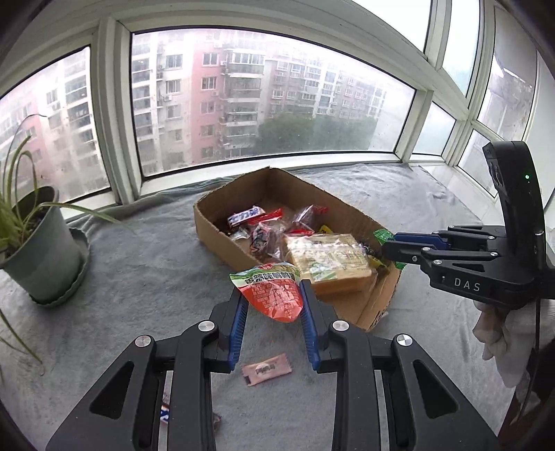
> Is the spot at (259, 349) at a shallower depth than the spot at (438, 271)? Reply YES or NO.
NO
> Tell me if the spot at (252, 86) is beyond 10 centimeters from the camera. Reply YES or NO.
YES
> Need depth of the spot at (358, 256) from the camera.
Approx. 25.7 centimeters
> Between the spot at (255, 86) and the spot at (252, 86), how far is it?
Approx. 0.8 centimeters
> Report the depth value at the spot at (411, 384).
Approx. 4.3 centimeters
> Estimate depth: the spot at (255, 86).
Approx. 34.0 centimeters
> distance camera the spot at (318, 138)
Approx. 50.2 centimeters
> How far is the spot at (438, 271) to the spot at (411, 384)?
Approx. 9.3 centimeters
